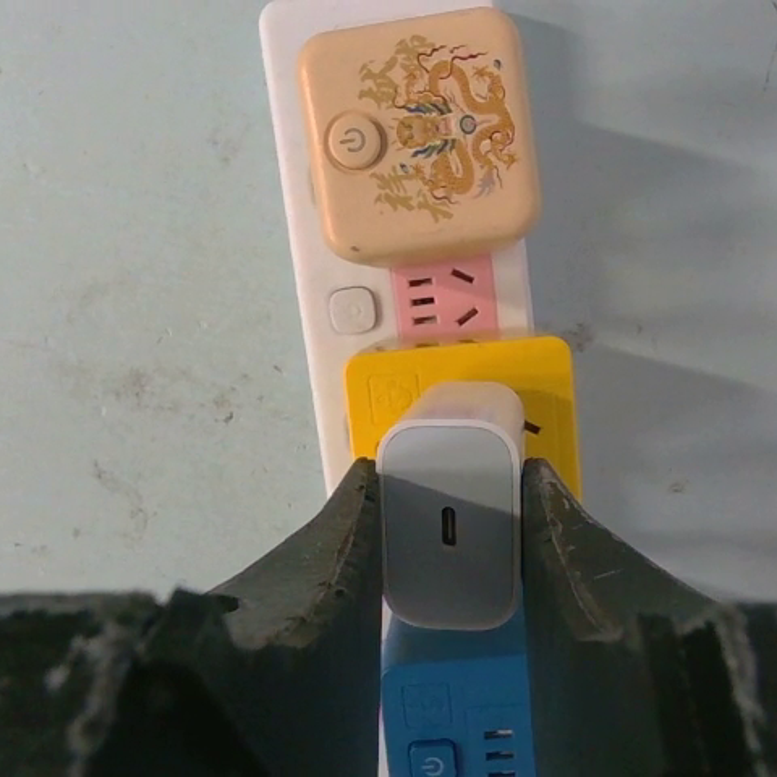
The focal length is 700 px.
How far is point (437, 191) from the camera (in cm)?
17.0
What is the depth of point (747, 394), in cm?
26.5
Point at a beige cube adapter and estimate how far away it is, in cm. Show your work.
Pixel: (411, 81)
Edges: (311, 155), (530, 124)
Span in the image = sqrt((530 - 311)**2 + (155 - 124)**2) = 221 px
Actual span ~ 5.4 cm
Distance from the camera = focal length * actual span / span in the image = 700 * 5.4 / 221 = 17.1 cm
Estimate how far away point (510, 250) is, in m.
0.19
